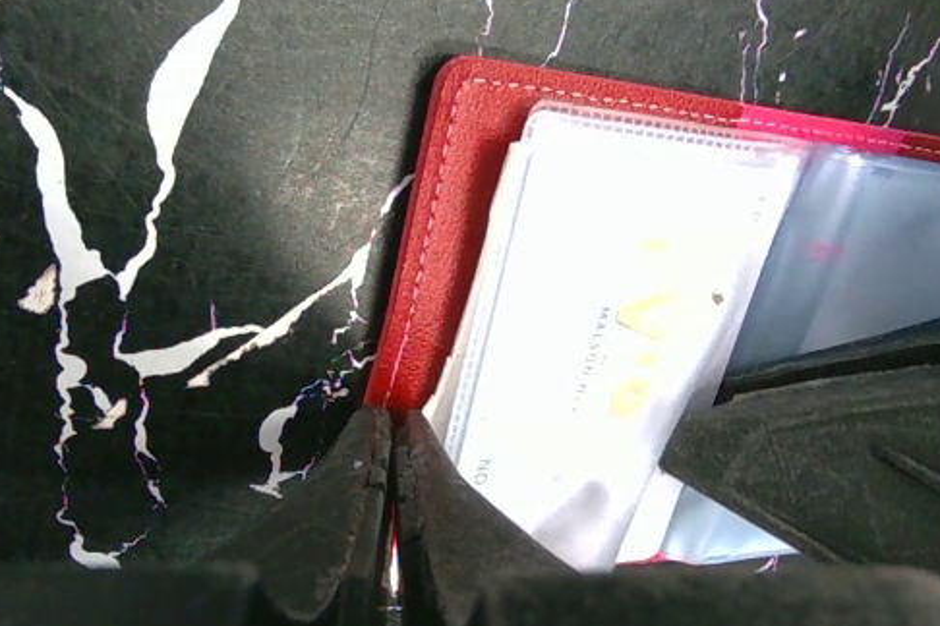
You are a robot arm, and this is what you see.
**Question:** To push the white credit card located at x=637, y=207 off the nearer of the photo's left and right edges, which side of it do I poke, left or right?
**Answer:** left

**Question:** If an object at the centre and the white credit card located at x=637, y=207 were listed from left to right, would the white credit card located at x=637, y=207 be listed before or after the centre object?
**Answer:** after

